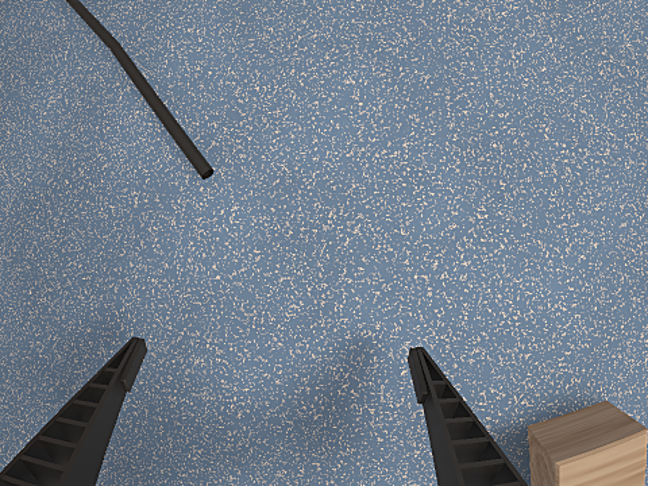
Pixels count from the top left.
From this vantage point, how far off is the cube at <589, 448>? Answer in a sentence.
By my estimate, the cube at <589, 448> is 0.117 metres from the camera.
i need the depth for the spot at pixel <62, 108>
Answer in a sentence.
Along the camera's viewing axis, the spot at pixel <62, 108> is 0.210 metres out.
Does the spot at pixel <450, 184> sit beyond the 0.11 metres mark from the camera?
Yes
Does the gap between the lens and the spot at pixel <254, 344> exceed 0.34 metres?
No
Quick one: depth of the spot at pixel <263, 323>? Answer in a sentence.
In camera coordinates, the spot at pixel <263, 323> has a depth of 0.179 metres.
How far into the scene is the spot at pixel <220, 450>, counting from the camera? Answer in a sentence.
Along the camera's viewing axis, the spot at pixel <220, 450> is 0.180 metres out.
